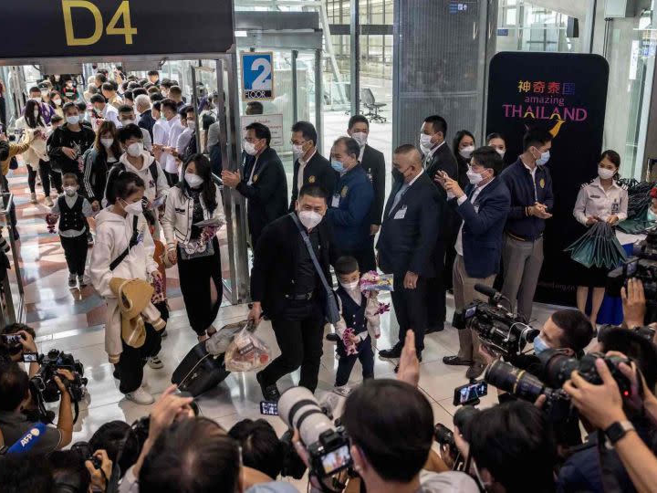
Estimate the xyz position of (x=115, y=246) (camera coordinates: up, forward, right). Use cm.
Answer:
(0, 413, -131)

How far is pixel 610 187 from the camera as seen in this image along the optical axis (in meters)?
5.10

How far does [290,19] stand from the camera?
6482 millimetres

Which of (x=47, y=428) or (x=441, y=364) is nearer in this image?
(x=47, y=428)

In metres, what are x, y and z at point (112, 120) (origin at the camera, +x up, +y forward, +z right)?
(1.89, 10.03, -3.23)

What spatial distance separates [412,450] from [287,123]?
651 cm

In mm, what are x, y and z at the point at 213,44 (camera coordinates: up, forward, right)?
(1566, 5155, -885)

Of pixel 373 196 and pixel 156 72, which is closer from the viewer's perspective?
pixel 373 196

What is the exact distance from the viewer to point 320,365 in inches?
195

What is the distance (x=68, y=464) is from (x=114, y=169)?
379 centimetres

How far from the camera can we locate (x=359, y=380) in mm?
4733

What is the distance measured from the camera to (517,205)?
4.93 m

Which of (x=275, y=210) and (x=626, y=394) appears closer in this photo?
(x=626, y=394)

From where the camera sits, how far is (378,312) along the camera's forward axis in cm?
414

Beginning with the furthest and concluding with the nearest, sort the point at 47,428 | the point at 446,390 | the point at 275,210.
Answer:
the point at 275,210 → the point at 446,390 → the point at 47,428

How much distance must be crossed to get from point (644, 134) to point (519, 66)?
107 inches

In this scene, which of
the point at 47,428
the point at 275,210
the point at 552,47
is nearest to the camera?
the point at 47,428

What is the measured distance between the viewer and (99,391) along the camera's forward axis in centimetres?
461

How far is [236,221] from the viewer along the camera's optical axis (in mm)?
5950

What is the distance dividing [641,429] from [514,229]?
116 inches

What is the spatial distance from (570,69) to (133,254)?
3711 millimetres

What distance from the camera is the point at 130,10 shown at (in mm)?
4766

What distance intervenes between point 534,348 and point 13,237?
4147mm
